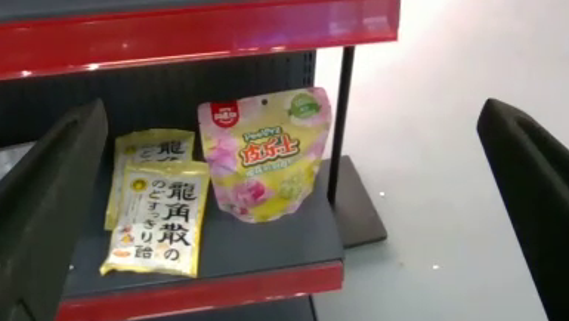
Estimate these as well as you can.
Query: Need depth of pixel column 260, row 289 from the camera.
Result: 27.5 in
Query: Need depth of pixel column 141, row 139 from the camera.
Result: 31.1 in
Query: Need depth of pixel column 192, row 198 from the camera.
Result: 29.1 in
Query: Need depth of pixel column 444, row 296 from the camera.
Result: 50.1 in
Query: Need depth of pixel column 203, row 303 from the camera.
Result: 27.1 in
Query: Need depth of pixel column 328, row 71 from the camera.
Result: 72.3 in
